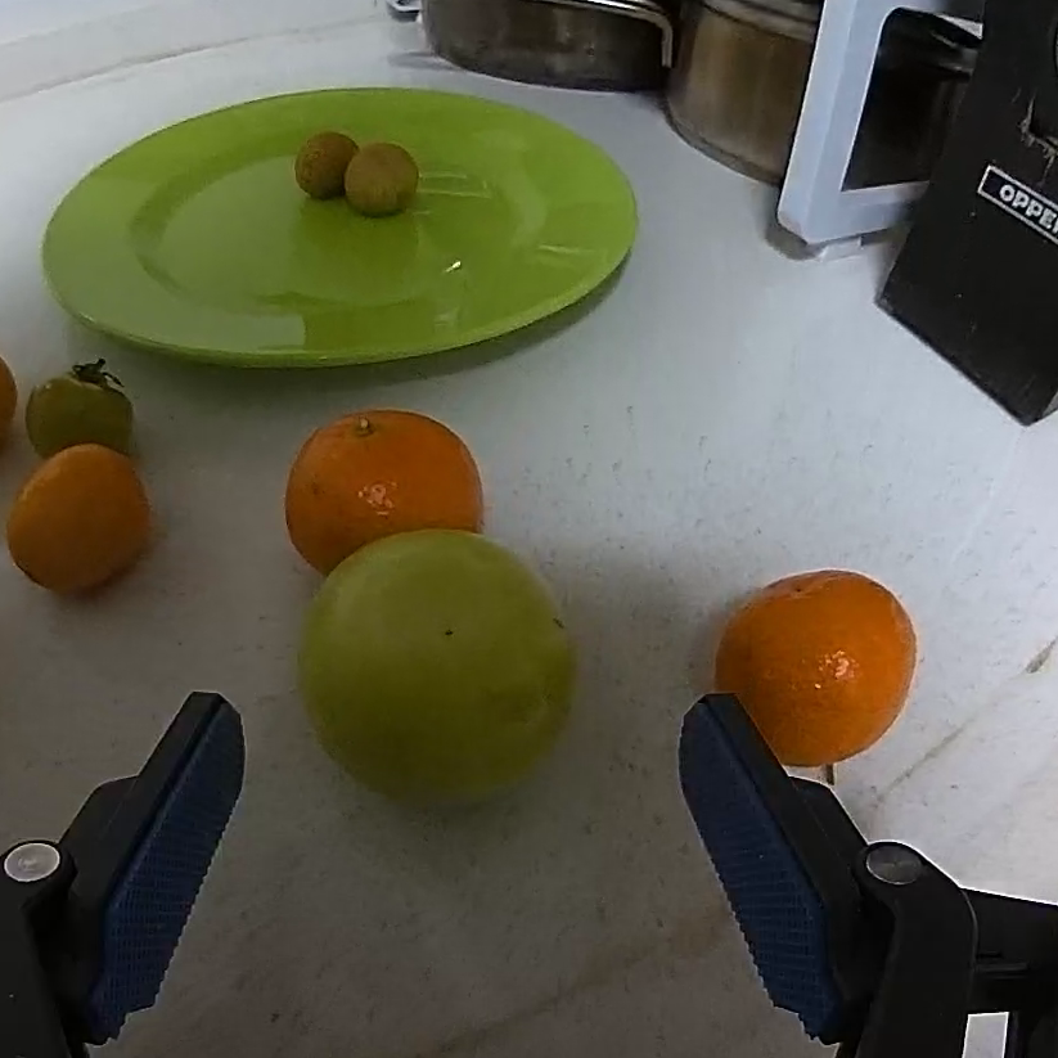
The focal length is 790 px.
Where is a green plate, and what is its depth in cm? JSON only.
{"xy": [189, 244], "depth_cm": 26.9}
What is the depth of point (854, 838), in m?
0.076
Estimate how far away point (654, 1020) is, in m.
0.113
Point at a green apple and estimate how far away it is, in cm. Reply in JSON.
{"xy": [432, 645], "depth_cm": 11.7}
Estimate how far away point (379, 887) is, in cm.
13.0
